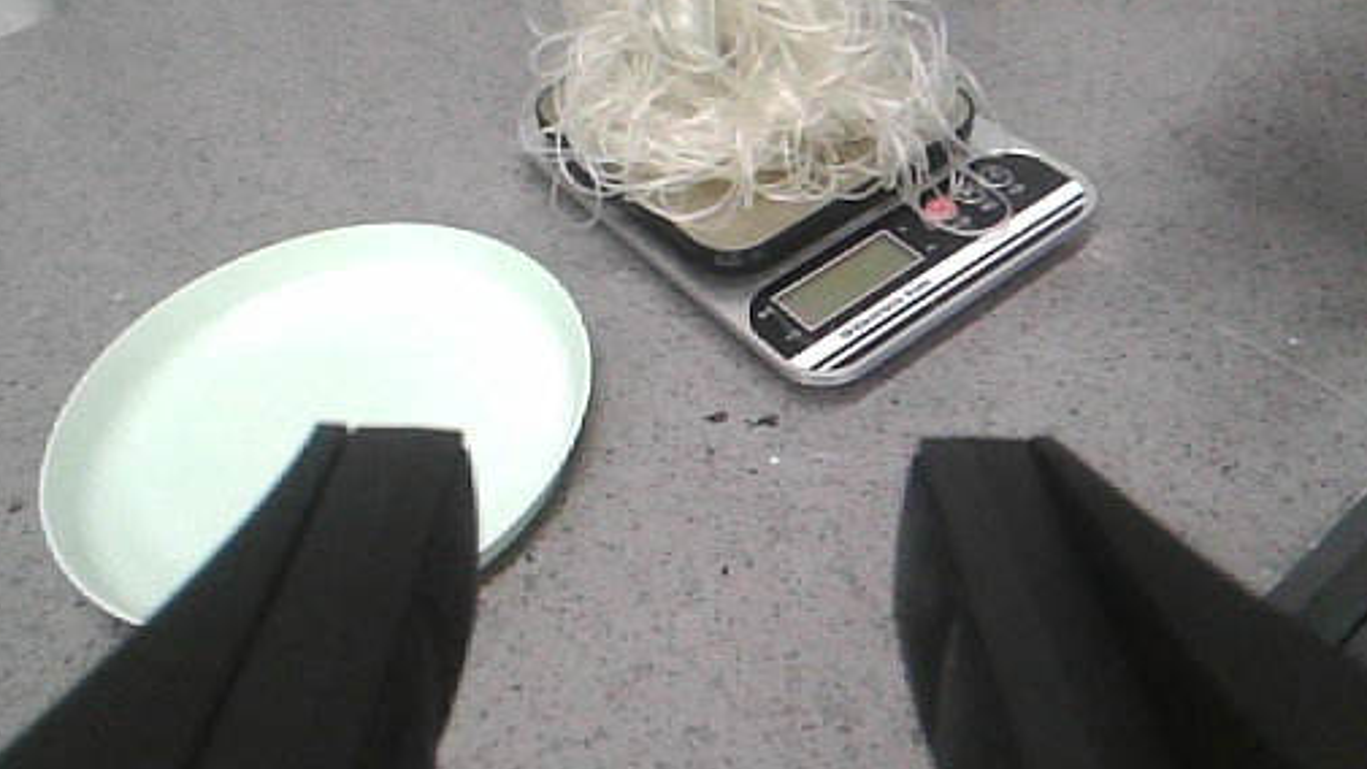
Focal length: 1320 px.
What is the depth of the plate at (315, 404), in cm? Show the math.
Physical size ≈ 18.5 cm
Opposite edges: (40, 458), (593, 367)
Size in pixels = √((593 - 40)² + (458 - 367)²) = 560 px
Depth = focal length × physical size / size in pixels = 1320 × 18.5 / 560 = 43.6 cm
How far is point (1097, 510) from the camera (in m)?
0.10
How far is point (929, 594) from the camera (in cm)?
10.4
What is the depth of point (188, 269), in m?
0.55
